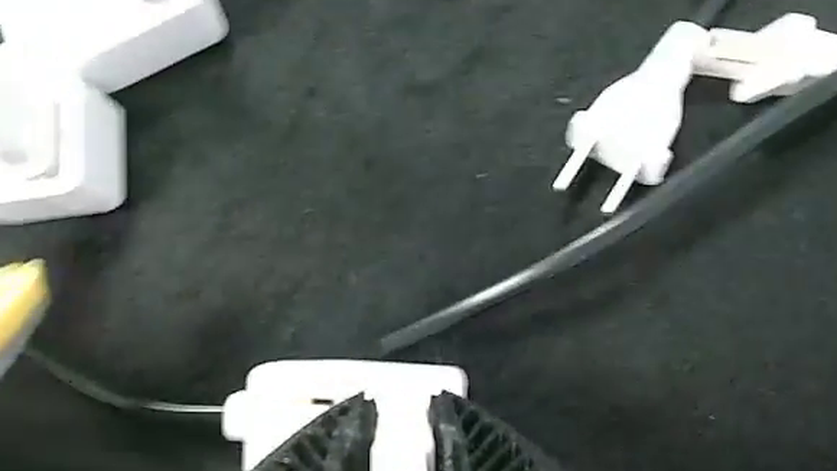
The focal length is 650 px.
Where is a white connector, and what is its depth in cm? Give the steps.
Pixel: (627, 130)
Endpoints: (594, 101), (679, 127)
Size in the image = √((679 − 594)² + (127 − 101)²) = 89 px
True size ≈ 2.1 cm
Depth = focal length × true size ÷ size in the image = 650 × 2.1 ÷ 89 = 15.3 cm
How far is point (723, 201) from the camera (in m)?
0.16
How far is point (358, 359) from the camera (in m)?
0.17
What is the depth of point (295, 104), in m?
0.18
